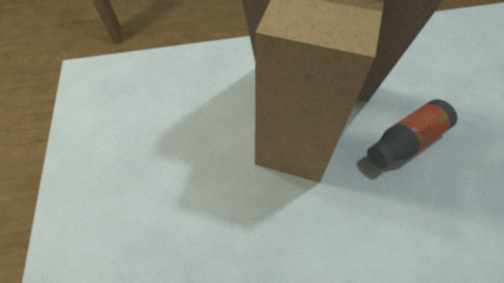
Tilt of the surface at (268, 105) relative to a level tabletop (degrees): 90°
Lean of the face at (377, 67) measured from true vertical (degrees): 20°
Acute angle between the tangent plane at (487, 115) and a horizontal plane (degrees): 0°
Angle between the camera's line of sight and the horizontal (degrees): 58°
